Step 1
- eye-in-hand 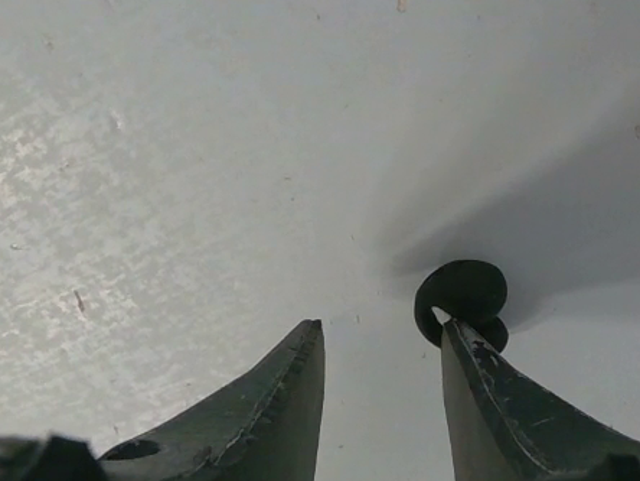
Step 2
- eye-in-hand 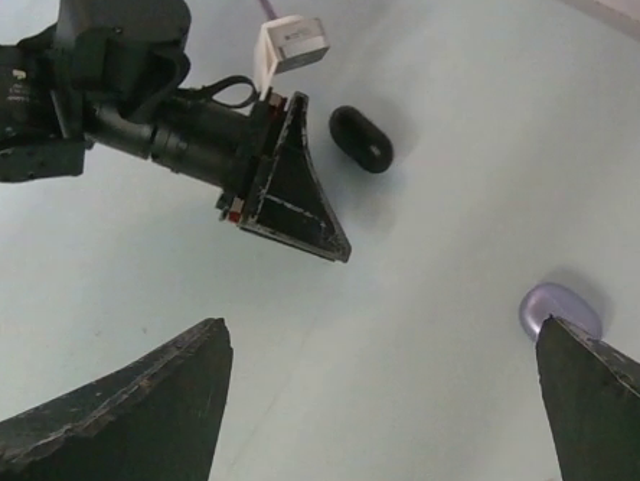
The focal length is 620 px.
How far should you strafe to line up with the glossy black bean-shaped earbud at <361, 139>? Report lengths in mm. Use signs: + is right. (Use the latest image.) -20
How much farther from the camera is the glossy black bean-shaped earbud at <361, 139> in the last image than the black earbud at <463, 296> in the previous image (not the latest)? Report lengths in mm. 354
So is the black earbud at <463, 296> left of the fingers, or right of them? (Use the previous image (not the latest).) right
